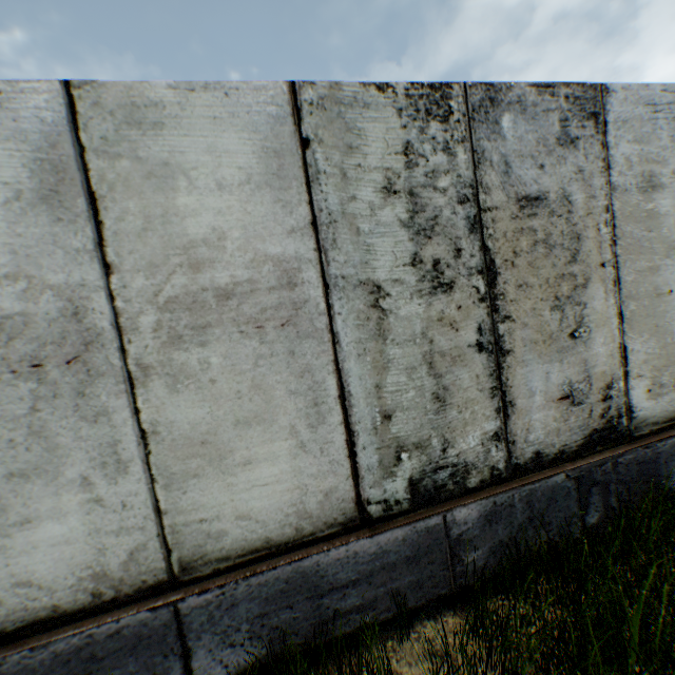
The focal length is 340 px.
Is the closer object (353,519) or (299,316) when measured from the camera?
(299,316)

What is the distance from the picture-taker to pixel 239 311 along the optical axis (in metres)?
2.08

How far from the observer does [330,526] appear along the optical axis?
229 centimetres

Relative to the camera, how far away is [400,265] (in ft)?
7.64

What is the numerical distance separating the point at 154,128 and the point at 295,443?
6.75 feet

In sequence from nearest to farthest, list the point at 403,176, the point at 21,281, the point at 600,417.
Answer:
the point at 21,281 < the point at 403,176 < the point at 600,417

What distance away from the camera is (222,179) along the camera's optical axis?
6.64 feet

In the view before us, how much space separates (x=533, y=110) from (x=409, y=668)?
13.1ft

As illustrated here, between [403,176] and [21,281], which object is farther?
[403,176]

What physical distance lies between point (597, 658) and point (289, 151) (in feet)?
11.1

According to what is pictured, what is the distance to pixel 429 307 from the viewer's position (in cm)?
240

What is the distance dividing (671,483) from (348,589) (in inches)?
119

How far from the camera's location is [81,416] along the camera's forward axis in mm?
1900

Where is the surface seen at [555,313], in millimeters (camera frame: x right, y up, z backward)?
(1720, 187, -2666)

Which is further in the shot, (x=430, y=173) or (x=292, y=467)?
(x=430, y=173)

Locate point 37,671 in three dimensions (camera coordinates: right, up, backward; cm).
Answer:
(-166, -185, -187)

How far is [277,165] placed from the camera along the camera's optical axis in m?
2.10

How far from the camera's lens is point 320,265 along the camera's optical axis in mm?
2191

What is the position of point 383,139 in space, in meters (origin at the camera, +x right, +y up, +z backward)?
(0.31, 1.32, -2.26)

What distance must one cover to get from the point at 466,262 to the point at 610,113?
1.79m

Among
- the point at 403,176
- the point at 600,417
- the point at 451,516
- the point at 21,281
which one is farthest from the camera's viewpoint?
the point at 600,417

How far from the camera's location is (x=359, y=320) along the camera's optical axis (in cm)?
227

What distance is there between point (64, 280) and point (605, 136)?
13.0 ft
